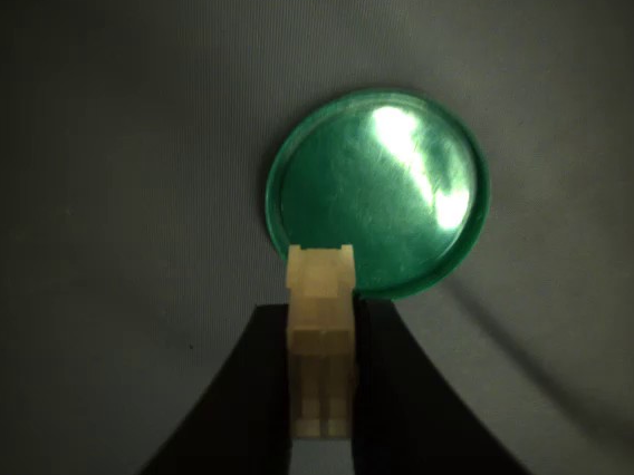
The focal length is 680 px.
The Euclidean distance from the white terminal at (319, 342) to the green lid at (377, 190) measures 0.205 m.
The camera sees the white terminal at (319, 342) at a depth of 0.100 m.
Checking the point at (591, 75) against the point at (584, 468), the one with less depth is the point at (591, 75).
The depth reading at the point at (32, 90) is 0.278 m.
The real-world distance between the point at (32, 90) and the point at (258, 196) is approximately 0.100 m.
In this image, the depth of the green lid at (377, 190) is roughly 0.300 m.
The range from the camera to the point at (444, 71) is 0.282 m.
